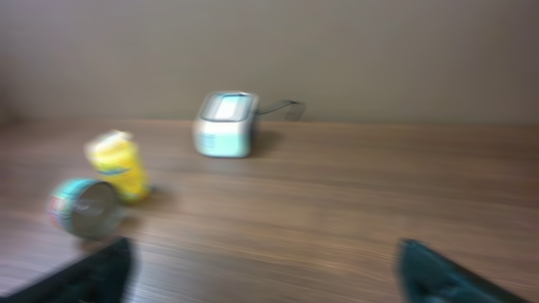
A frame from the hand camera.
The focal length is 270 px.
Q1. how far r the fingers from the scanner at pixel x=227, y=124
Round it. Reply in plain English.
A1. The scanner at pixel x=227, y=124 is located 16 inches from the end effector's fingertips.

